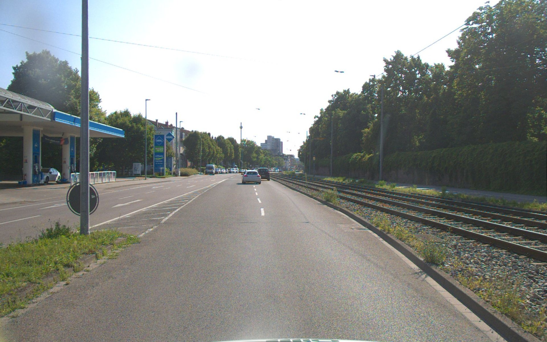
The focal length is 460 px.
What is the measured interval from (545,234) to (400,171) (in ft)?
126

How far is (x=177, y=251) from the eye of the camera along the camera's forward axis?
339 inches

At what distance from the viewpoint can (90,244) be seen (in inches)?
311

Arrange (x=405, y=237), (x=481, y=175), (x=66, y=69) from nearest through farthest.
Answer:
(x=405, y=237) < (x=481, y=175) < (x=66, y=69)

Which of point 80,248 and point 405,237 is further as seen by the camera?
point 405,237

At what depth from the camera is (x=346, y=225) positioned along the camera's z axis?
1296cm

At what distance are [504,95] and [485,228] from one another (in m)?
25.7

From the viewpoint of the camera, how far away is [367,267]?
740 centimetres

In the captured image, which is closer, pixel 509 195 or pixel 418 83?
pixel 509 195

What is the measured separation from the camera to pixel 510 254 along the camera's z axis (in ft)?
27.7

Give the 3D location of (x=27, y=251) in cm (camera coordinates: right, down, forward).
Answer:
(-404, 127, 742)

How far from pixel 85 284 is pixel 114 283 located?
1.16 feet

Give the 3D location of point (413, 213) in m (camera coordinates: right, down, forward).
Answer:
(4.91, 1.56, 16.69)

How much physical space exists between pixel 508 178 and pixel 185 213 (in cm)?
2117

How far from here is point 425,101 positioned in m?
50.8

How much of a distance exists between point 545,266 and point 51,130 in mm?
42902

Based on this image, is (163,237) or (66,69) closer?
(163,237)

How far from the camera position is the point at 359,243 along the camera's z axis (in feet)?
31.6

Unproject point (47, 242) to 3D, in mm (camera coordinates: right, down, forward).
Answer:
(-3961, 1213, 7891)

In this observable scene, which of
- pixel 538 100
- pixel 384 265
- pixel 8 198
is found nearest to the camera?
pixel 384 265

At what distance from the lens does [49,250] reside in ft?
23.4

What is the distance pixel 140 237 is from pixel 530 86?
32007 millimetres

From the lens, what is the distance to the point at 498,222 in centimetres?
1288
